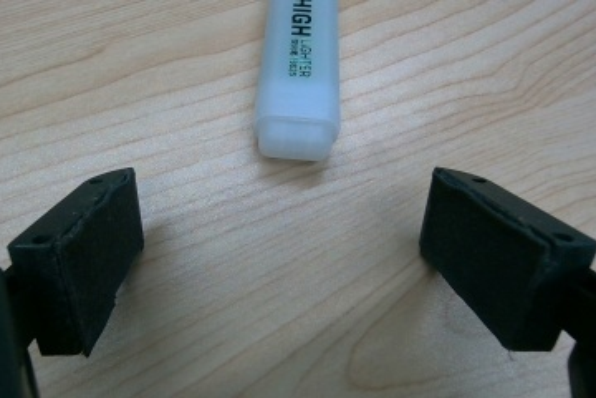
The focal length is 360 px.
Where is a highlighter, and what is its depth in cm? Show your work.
Location: (298, 101)
Edge pixels: (259, 80), (338, 80)
Apparent size = 338 − 259 = 79 px
Physical size ≈ 2.5 cm
Depth = focal length × physical size ÷ apparent size = 360 × 2.5 ÷ 79 = 11.4 cm
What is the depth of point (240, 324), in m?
0.094
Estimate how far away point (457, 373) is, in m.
0.090
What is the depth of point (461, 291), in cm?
8.1
